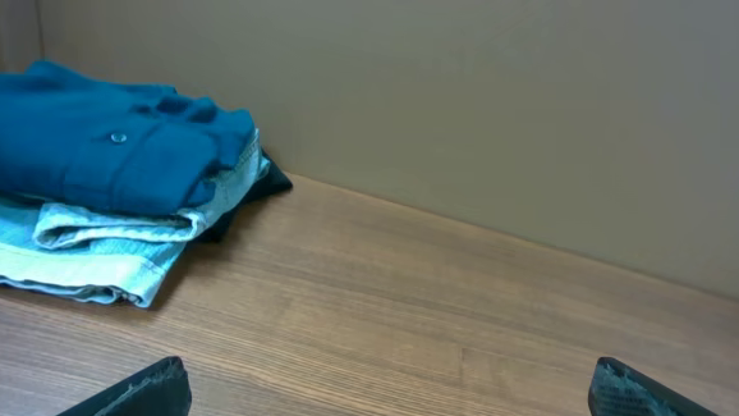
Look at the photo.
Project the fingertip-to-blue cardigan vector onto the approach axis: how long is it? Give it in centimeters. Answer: approximately 27.0 centimeters
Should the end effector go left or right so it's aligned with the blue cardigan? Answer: left
